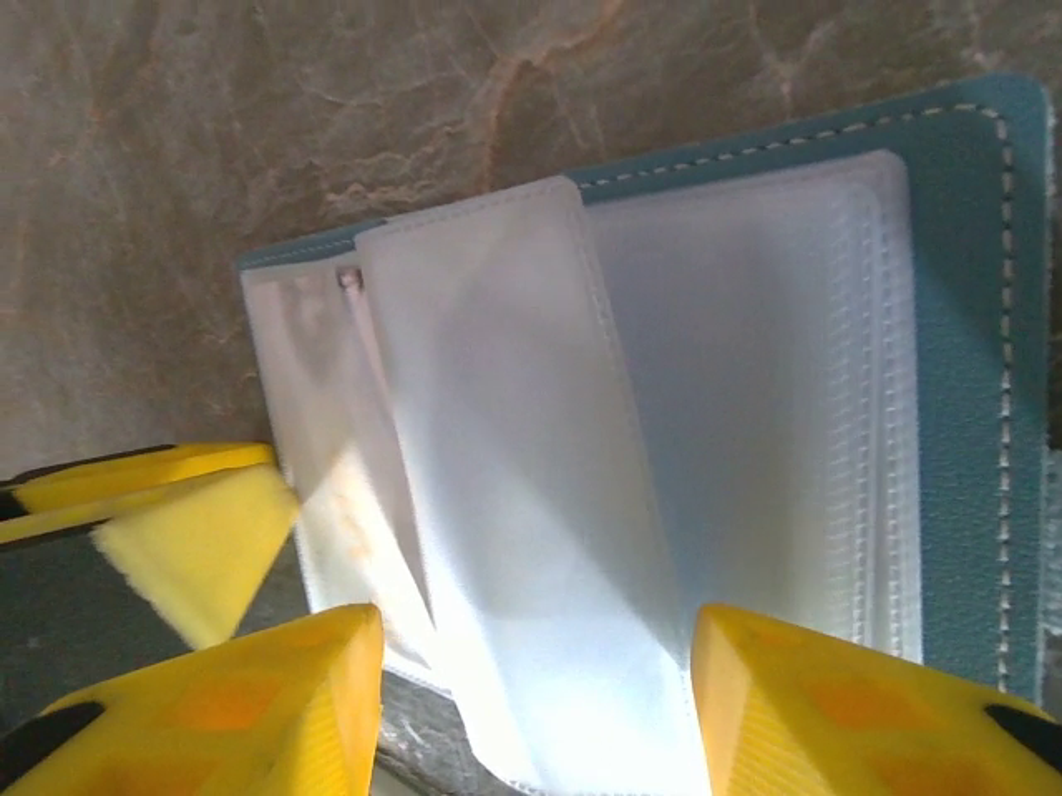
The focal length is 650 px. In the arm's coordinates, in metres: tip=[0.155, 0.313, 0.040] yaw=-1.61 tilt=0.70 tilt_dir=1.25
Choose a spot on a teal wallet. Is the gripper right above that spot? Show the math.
Teal wallet: pixel (953, 158)
Where the gripper would land: (567, 614)
Offset right in the image ≈ 0.039 m
Offset up in the image ≈ 0.066 m
Image right, in the arm's axes = (cos(yaw), sin(yaw)) = (cos(-1.61), sin(-1.61)) = (-0.039, -0.999)
Image up, in the arm's axes = (-sin(yaw), cos(yaw)) = (0.999, -0.039)
Move = offset right × image right + offset up × image up = 0.039 × (-0.039, -0.999) + 0.066 × (0.999, -0.039) = (0.064, -0.042) m
New position = tip + move = (0.155, 0.313) + (0.064, -0.042) = (0.219, 0.271) m
Distance to move = √(0.064² + (-0.042)²) = 0.077 m
Lined up (within 0.02 m)? 0.077 ≥ 0.02, so no
